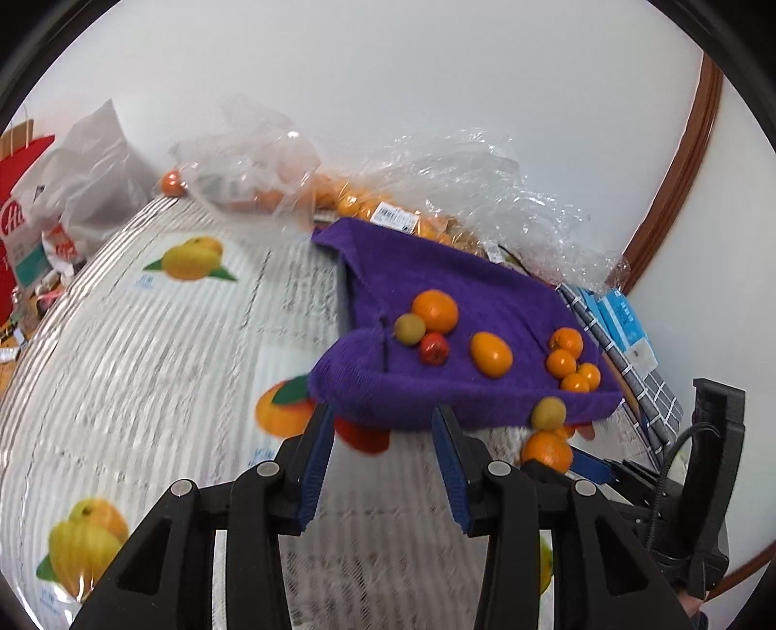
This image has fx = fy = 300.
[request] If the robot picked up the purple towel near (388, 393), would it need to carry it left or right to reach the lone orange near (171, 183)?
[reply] left
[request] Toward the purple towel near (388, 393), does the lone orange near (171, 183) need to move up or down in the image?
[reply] down
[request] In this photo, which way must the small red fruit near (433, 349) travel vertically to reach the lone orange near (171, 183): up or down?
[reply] up
